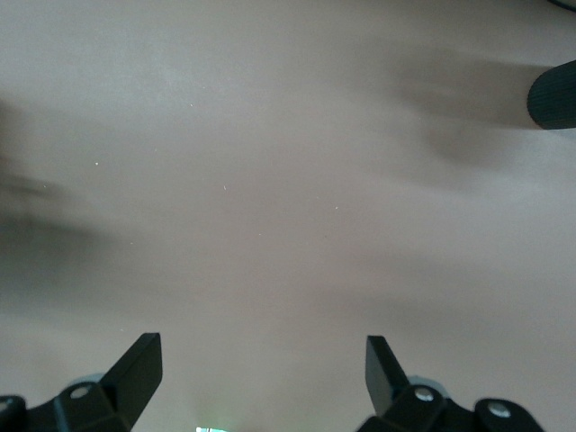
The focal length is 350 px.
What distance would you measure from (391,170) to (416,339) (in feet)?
1.016

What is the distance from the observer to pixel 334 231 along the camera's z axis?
1.958 feet

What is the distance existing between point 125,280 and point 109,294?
1.70 inches

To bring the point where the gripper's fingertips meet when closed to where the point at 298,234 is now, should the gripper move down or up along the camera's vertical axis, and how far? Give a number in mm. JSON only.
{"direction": "up", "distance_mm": 31}

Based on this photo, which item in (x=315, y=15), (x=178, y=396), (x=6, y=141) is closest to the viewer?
(x=315, y=15)

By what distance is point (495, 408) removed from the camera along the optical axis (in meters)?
0.096

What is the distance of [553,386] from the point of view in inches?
25.07

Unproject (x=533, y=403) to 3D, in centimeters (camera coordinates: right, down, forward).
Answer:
(45.3, 34.7, 64.4)

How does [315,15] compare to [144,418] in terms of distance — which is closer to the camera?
[315,15]

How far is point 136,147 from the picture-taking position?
1.903ft

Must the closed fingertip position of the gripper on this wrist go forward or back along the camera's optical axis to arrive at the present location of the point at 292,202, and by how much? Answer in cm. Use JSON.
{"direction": "forward", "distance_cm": 42.6}

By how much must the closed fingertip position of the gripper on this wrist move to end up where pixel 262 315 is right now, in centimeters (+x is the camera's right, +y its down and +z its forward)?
(-3.9, 11.7, 46.4)

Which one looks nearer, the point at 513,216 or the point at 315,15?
the point at 315,15

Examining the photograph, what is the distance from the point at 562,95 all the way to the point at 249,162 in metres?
0.453

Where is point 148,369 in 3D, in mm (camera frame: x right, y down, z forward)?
(-56, 61, 138)

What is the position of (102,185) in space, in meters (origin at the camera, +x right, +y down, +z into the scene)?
(-0.322, -0.054, 0.593)

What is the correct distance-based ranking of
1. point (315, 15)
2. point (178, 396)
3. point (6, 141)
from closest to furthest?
point (315, 15), point (6, 141), point (178, 396)

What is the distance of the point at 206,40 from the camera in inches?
21.54

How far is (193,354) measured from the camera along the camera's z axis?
2.119ft

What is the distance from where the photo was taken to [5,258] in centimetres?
62.2

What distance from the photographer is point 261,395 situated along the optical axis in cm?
65.7

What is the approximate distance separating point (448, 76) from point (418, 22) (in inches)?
3.77

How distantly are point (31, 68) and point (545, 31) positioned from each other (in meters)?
0.817

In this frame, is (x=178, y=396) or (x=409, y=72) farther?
(x=178, y=396)

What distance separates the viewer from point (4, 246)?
2.025 feet

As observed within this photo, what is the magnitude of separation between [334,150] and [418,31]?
0.734 ft

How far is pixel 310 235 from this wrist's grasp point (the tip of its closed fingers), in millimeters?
439
